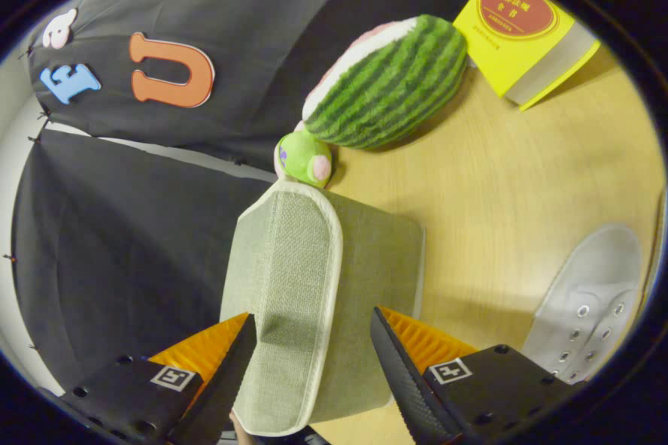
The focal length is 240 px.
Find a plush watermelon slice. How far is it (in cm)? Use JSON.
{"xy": [387, 83], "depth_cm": 23.7}
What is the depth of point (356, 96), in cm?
26.9
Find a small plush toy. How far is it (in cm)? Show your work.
Position in the image: (305, 158)
Endpoints: (275, 149), (333, 165)
Size in the image = sqrt((333 - 275)**2 + (165 - 149)**2) = 60 px
Actual size ~ 12.2 cm
Depth = focal length * actual size / size in the image = 240 * 12.2 / 60 = 48.8 cm
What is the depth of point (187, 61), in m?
0.46
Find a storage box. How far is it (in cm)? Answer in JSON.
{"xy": [316, 301], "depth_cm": 15.6}
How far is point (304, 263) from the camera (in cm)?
16.2
